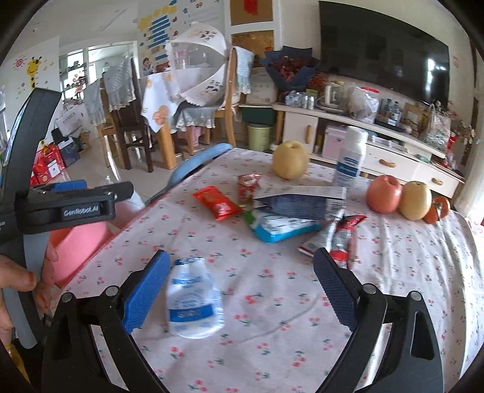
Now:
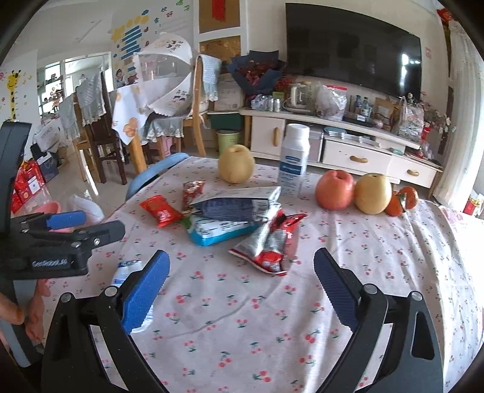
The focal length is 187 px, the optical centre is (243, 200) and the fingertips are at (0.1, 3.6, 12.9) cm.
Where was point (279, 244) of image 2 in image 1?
[345, 244]
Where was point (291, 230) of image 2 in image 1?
[351, 230]
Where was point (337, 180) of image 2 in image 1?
[388, 184]
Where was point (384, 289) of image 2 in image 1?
[424, 289]
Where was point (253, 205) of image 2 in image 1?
[326, 204]
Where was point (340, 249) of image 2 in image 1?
[390, 251]
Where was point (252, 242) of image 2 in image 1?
[322, 241]
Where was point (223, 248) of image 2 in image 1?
[290, 245]
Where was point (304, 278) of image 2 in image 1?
[365, 277]
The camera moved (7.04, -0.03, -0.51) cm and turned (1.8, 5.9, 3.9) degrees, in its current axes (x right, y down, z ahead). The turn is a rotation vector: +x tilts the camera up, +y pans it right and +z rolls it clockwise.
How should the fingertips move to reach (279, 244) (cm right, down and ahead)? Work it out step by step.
Match in image 1: (345, 244)
Lens distortion: too large to triangulate
Depth by eye ≈ 23.7 cm
Right of the camera ≈ 4.8 cm
Down from the camera ≈ 5.8 cm
From the fingertips = (right, down, depth) - fingertips = (4.8, 5.8, 23.7) - (0.1, 3.6, 12.9) = (4.7, 2.2, 10.8) cm
Between the fingers? no
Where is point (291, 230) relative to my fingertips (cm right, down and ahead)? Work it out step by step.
Match in image 1: (351, 230)
Lens distortion: too large to triangulate
Depth by eye ≈ 26.6 cm
Right of the camera ≈ 7.0 cm
Down from the camera ≈ 4.5 cm
From the fingertips = (right, down, depth) - fingertips = (7.0, 4.5, 26.6) - (0.1, 3.6, 12.9) = (6.9, 0.9, 13.7) cm
Between the fingers? no
